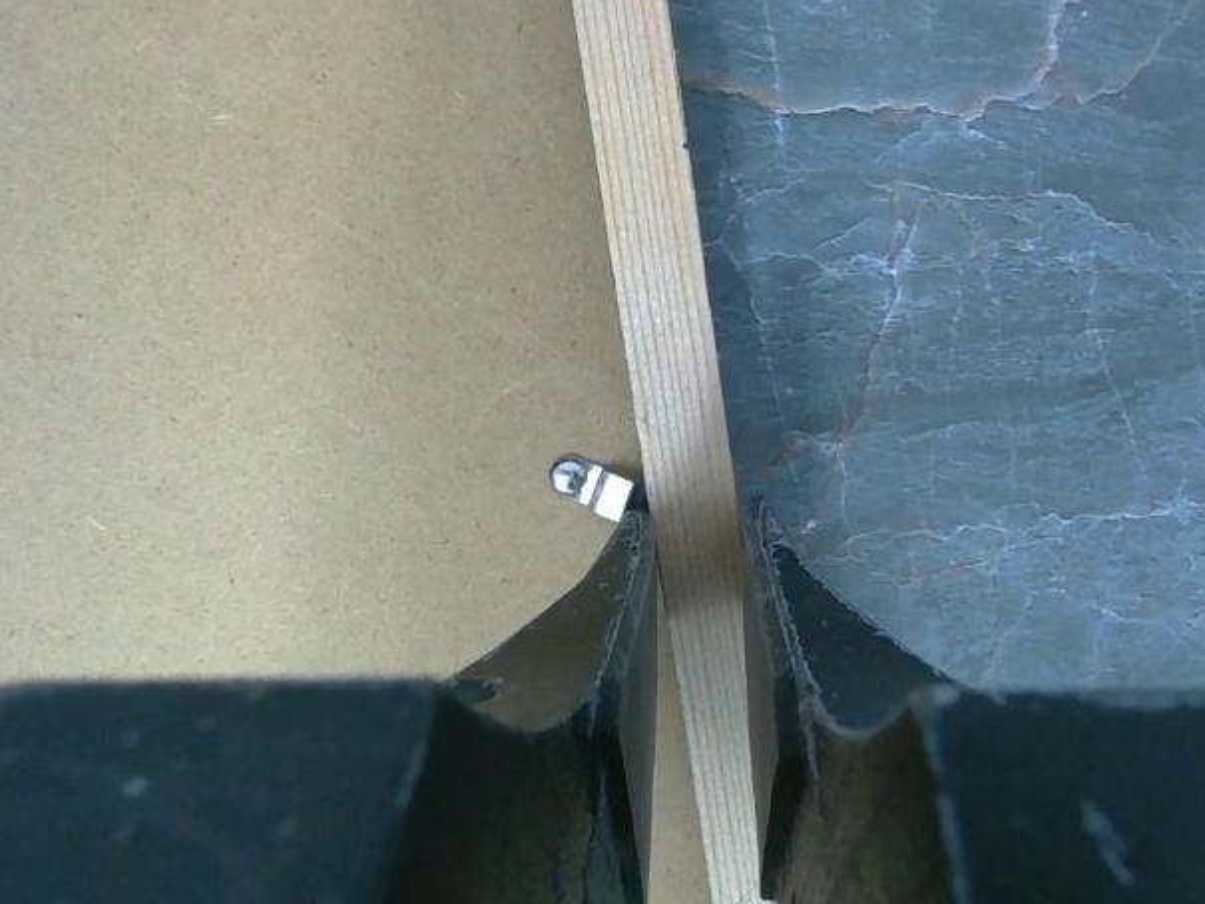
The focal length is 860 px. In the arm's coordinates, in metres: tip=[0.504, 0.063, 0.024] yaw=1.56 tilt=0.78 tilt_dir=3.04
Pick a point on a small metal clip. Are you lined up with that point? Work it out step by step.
Small metal clip: at (578, 476)
Going straight down, the gripper lands at: (703, 525)
Gap right in the image ≈ -0.021 m
Gap up in the image ≈ 0.008 m
Image right, in the arm's axes = (cos(yaw), sin(yaw)) = (cos(1.56), sin(1.56)) = (0.011, 1.000)
Image up, in the arm's axes = (-sin(yaw), cos(yaw)) = (-1.000, 0.011)
Move = gap right * image right + gap up * image up = -0.021 * (0.011, 1.000) + 0.008 * (-1.000, 0.011) = (-0.008, -0.021) m
Goal = tip + move = (0.504, 0.063) + (-0.008, -0.021) = (0.496, 0.042) m
Distance to move = sqrt((-0.008)^2 + (-0.021)^2) = 0.022 m
Lined up (within 0.02 m)? 0.022 >= 0.02, so no
